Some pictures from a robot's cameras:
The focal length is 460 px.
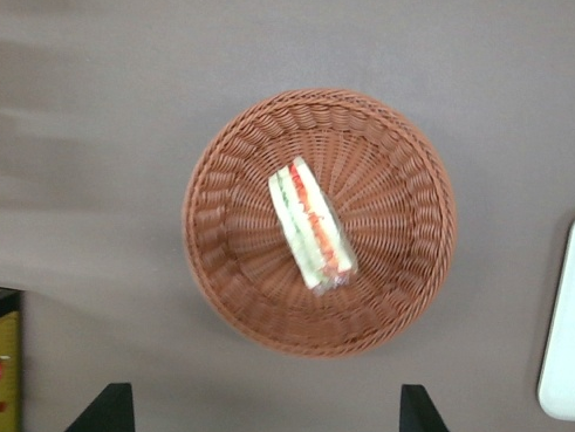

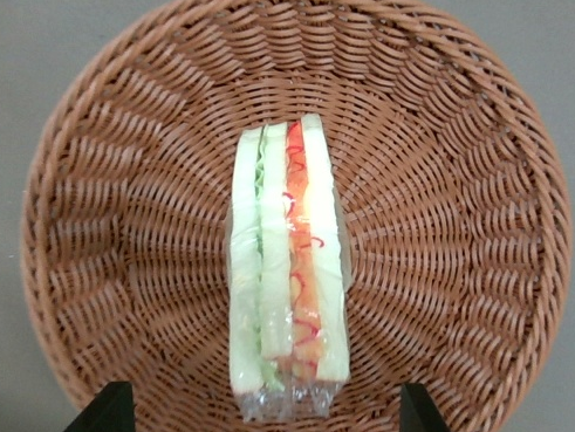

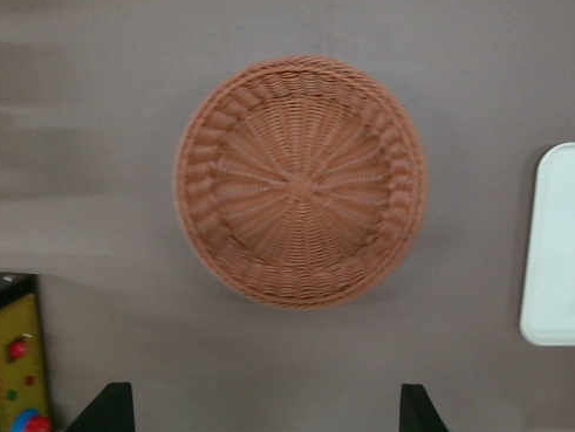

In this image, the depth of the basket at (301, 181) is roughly 0.571 m.
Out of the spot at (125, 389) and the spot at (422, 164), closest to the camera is the spot at (125, 389).
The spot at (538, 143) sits 0.552 m from the camera.
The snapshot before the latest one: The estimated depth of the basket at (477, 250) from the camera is 0.273 m.
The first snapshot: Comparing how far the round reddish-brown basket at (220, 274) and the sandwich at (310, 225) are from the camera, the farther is the round reddish-brown basket.
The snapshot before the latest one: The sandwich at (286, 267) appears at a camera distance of 0.189 m.
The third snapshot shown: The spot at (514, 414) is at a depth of 0.617 m.
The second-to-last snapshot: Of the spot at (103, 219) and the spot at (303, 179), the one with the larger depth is the spot at (103, 219).
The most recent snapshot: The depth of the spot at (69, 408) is 0.671 m.
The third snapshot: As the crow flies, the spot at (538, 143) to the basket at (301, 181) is 0.295 m.
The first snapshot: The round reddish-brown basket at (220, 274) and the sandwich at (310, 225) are 0.144 m apart.
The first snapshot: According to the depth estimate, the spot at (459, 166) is 0.520 m from the camera.
